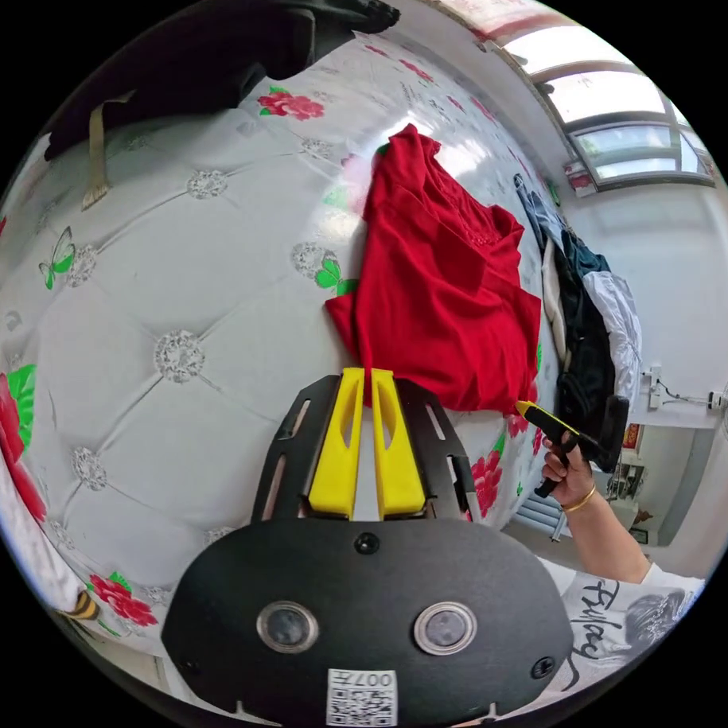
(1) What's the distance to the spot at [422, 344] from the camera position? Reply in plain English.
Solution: The camera is separated from the spot at [422, 344] by 23.4 cm.
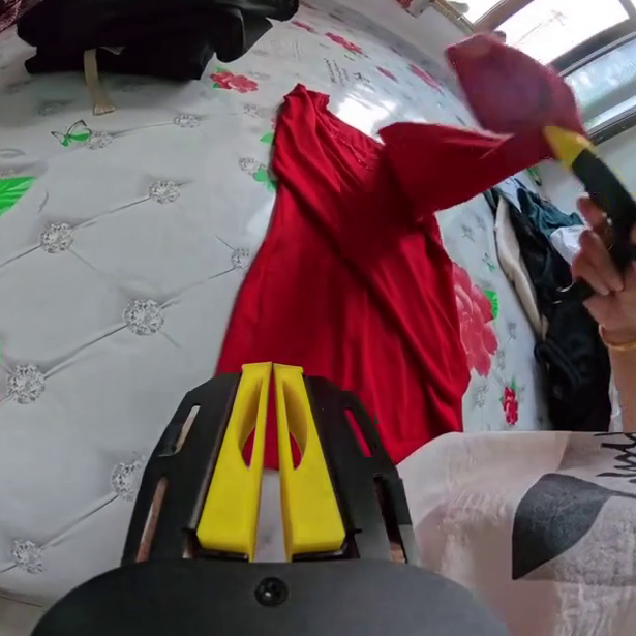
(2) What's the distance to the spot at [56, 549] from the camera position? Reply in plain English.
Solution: The camera is separated from the spot at [56, 549] by 12.2 cm.
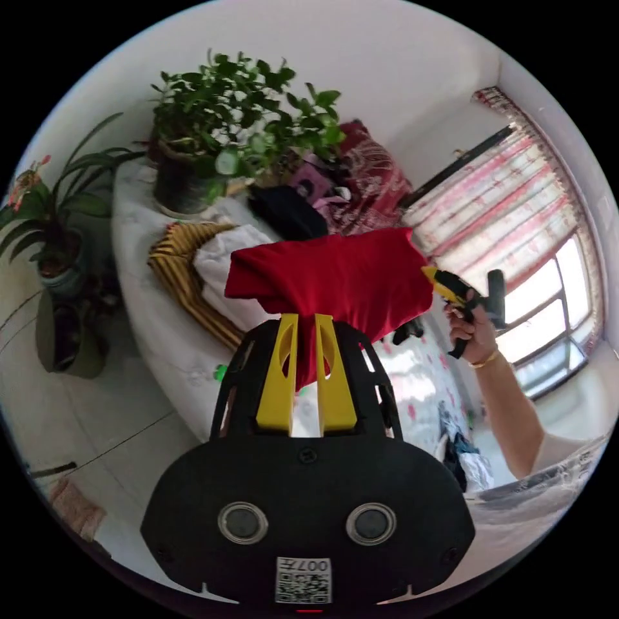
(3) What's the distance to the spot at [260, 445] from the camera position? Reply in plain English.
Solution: The camera is separated from the spot at [260, 445] by 4.7 cm.
